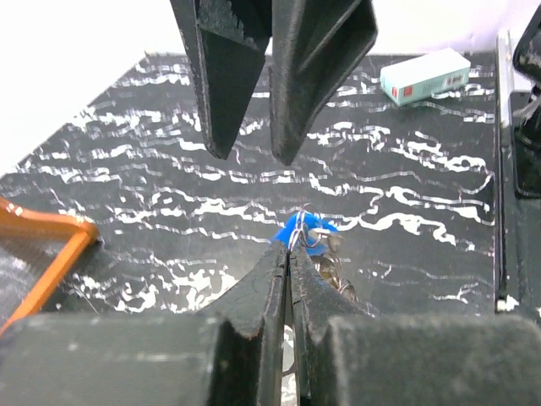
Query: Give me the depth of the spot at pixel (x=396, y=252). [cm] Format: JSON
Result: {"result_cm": 35.3}
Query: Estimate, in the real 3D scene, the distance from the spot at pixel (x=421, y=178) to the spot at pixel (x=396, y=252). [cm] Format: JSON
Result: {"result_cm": 10.9}
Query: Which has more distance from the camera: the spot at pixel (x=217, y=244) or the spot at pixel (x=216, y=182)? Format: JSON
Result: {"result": "spot at pixel (x=216, y=182)"}
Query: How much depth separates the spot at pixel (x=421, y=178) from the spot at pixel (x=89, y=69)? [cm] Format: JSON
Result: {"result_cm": 32.7}
